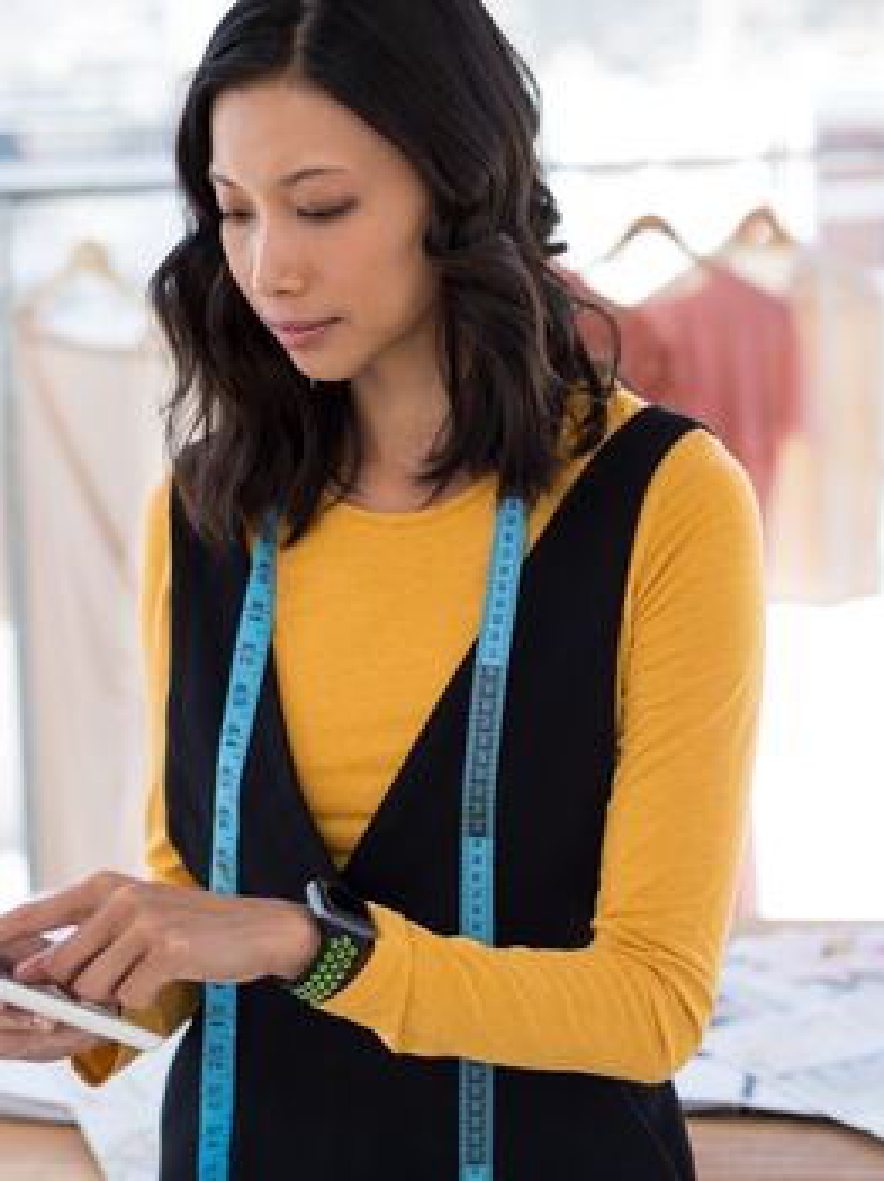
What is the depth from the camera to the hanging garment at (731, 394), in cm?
303.5
